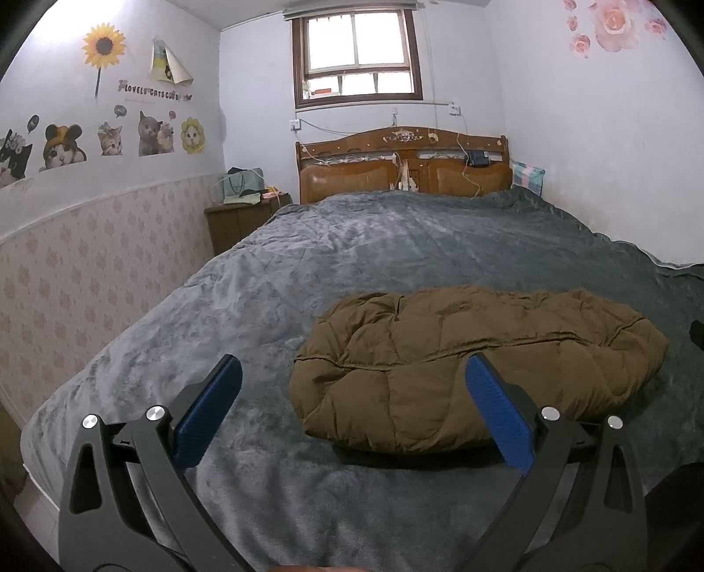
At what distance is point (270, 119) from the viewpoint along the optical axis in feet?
6.51

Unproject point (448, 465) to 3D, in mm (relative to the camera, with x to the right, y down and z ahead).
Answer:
(102, 192, 224)

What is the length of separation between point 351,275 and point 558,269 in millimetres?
652

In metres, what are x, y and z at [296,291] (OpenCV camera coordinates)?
(-0.134, 0.023, 0.653)

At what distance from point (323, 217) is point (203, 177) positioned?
121.5 cm

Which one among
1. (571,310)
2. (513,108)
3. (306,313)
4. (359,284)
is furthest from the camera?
(513,108)

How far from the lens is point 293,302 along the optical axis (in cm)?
60.7

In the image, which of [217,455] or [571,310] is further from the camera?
[571,310]

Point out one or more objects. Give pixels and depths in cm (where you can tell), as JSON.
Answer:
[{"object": "wooden nightstand", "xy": [240, 222], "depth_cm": 197.0}, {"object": "sunflower sticker", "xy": [104, 45]}, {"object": "carved wooden headboard", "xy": [403, 165], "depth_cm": 197.2}, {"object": "bed", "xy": [396, 246], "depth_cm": 96.7}, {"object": "bag", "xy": [240, 185], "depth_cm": 209.3}]

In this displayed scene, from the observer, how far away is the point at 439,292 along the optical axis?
41.5 centimetres

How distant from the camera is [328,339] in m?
0.34

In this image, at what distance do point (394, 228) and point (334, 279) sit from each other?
2.003 ft

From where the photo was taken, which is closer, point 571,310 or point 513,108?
point 571,310

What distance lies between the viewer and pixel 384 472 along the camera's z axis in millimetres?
227

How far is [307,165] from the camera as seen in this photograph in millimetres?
2111

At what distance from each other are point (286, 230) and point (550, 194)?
66.71 inches

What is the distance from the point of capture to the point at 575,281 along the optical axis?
59.4 centimetres

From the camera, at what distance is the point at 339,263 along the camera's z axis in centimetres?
83.0
